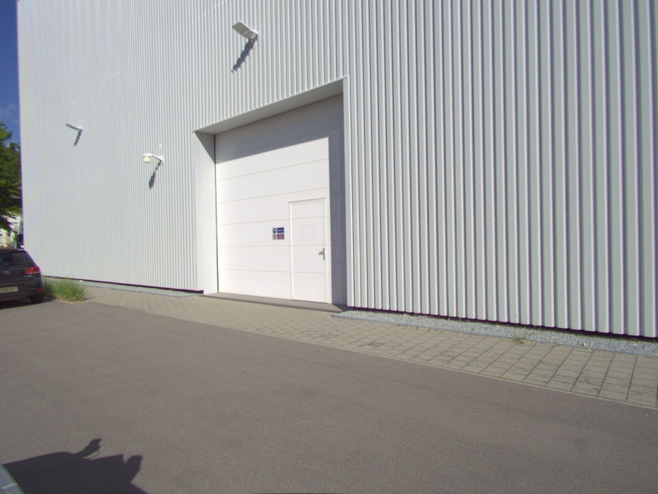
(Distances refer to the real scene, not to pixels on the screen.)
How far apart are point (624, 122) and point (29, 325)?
10253 mm

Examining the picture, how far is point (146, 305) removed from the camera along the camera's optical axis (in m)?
9.67

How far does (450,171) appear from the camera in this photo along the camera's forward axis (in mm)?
6547

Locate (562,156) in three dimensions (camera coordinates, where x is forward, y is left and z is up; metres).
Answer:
(5.61, -3.06, 1.16)

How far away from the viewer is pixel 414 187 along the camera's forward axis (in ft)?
22.6

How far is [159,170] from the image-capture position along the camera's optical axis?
1201 cm

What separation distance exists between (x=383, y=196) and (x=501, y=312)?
263 cm

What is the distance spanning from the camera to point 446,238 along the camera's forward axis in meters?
6.63

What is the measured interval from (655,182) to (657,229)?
54cm

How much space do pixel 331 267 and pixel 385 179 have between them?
8.00 feet

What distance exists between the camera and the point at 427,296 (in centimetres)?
682

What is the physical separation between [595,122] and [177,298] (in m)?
9.55

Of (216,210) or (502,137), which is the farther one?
(216,210)

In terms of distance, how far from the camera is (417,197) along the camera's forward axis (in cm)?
689

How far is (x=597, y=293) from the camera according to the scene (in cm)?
543

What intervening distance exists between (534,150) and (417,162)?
1.73m

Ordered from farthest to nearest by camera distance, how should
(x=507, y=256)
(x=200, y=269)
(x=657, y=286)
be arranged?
(x=200, y=269)
(x=507, y=256)
(x=657, y=286)

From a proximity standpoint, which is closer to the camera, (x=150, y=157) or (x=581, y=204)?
(x=581, y=204)

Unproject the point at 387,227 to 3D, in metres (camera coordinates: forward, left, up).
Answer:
(7.27, -1.02, 0.33)

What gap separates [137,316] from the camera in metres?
8.35

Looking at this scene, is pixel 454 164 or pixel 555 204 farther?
pixel 454 164

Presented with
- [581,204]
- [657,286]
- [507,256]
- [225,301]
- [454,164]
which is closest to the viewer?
[657,286]

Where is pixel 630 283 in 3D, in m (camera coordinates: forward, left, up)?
(5.22, -3.63, -0.43)
